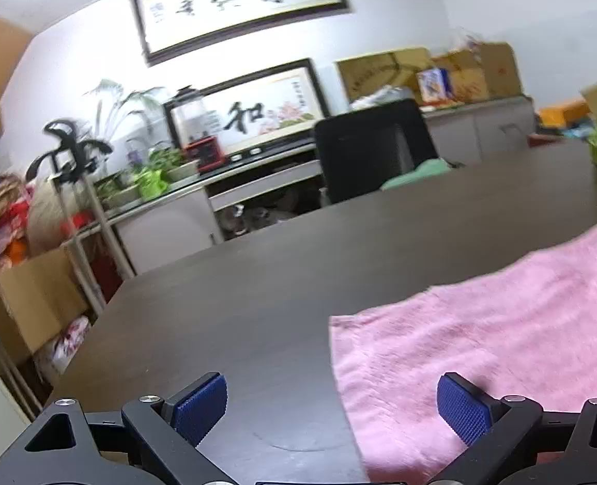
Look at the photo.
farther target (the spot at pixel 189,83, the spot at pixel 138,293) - The spot at pixel 189,83
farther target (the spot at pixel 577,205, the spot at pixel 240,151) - The spot at pixel 240,151
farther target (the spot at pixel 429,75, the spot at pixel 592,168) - The spot at pixel 429,75
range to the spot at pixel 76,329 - 1.44 m
